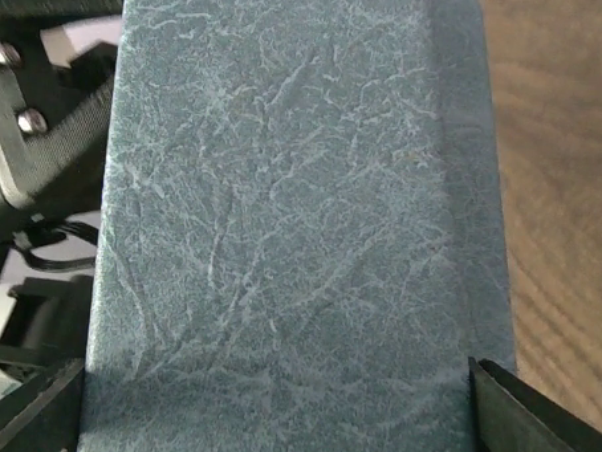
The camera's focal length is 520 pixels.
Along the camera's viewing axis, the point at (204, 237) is 0.089 m out.
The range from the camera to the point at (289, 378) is 0.083 m.
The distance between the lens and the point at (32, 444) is 0.074 m.
